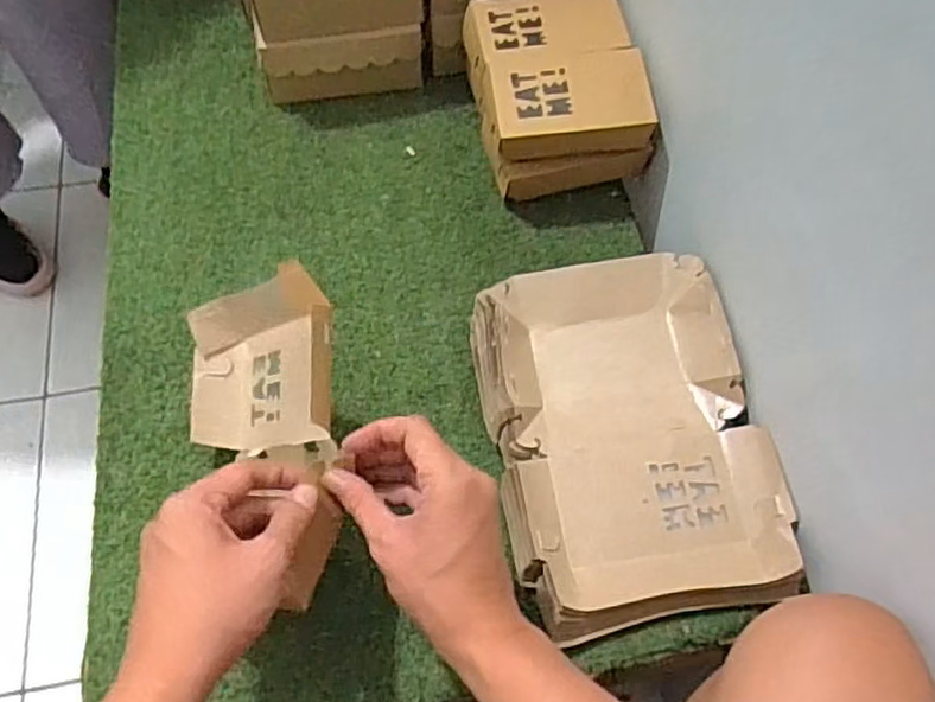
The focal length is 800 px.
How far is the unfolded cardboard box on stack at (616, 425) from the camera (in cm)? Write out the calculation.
Edges: (595, 263), (673, 615)
Physical span ≈ 29.2 cm
Span in the image = √((673 - 595)² + (615 - 263)²) = 361 px
Distance = focal length · physical span / span in the image = 800 · 29.2 / 361 = 64.7 cm
